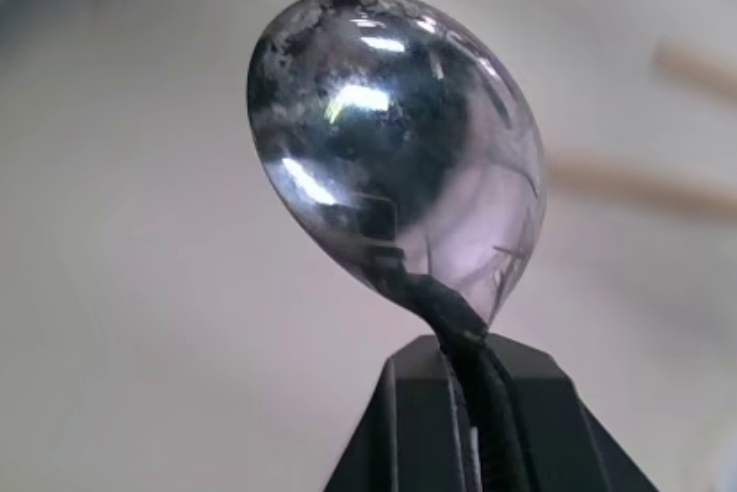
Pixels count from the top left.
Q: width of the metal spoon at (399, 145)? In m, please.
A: ~0.051 m
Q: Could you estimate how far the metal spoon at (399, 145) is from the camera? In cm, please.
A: ~9.7 cm
